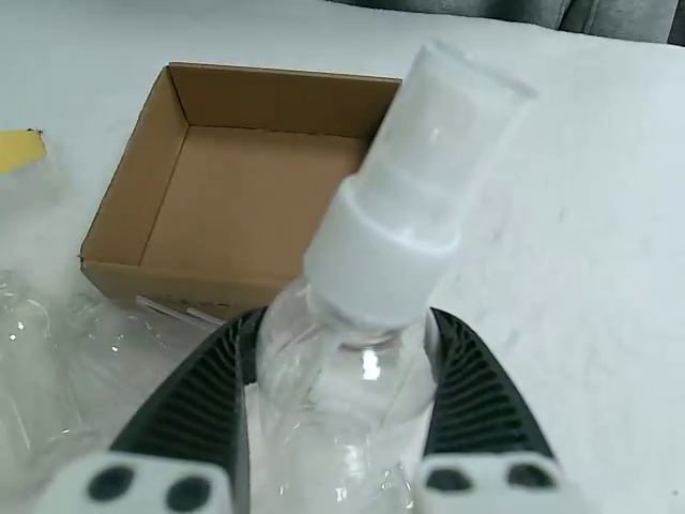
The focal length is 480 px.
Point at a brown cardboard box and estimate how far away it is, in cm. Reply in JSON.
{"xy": [239, 154], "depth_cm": 34.8}
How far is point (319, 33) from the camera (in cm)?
44.0
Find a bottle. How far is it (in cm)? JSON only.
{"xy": [348, 356], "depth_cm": 11.2}
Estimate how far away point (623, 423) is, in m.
0.26
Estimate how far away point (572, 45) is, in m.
0.43
